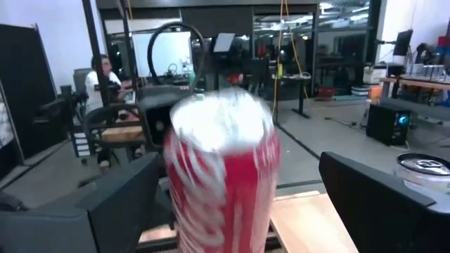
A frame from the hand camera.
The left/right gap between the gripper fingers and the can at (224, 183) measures 1.0 cm to the left.
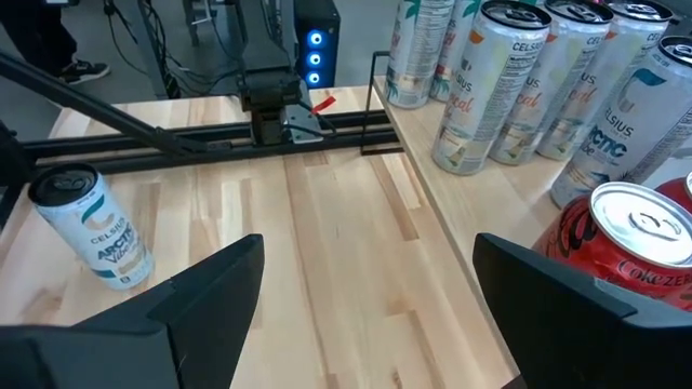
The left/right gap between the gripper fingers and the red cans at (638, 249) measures 12.9 cm to the right.
